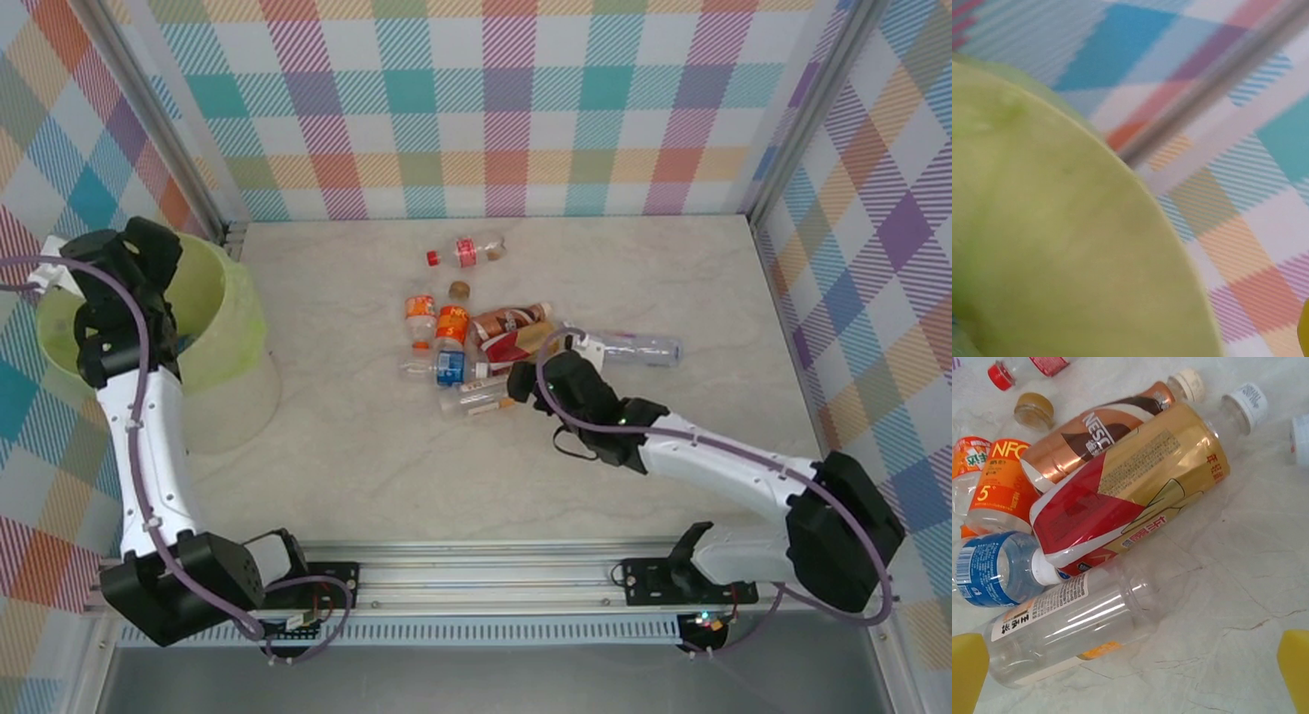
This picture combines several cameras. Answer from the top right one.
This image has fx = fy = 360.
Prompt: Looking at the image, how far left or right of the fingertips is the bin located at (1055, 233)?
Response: 41 millimeters to the left

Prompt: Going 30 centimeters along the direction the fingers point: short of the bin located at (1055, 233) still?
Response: nope

